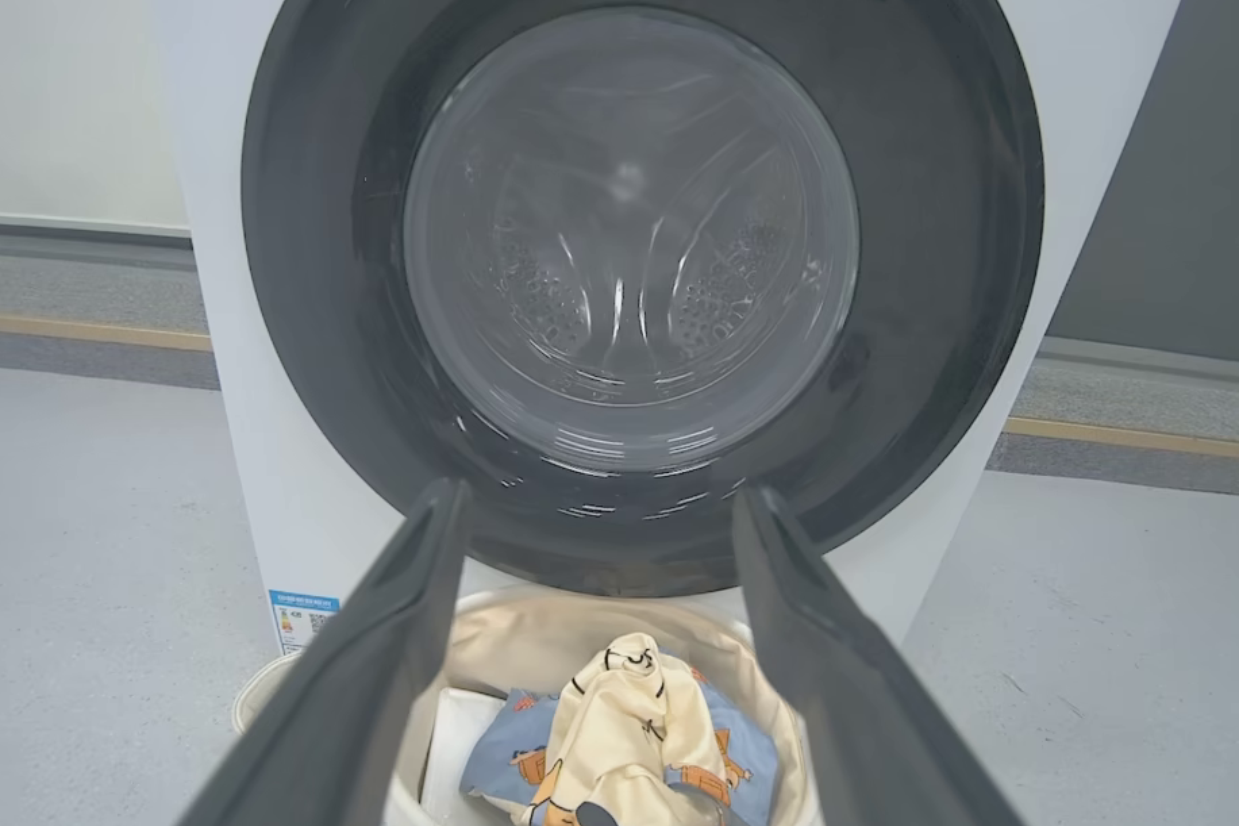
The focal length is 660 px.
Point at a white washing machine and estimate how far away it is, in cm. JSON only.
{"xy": [641, 211], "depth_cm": 45.0}
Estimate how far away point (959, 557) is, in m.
1.023
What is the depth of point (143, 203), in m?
1.273
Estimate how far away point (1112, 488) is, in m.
1.266
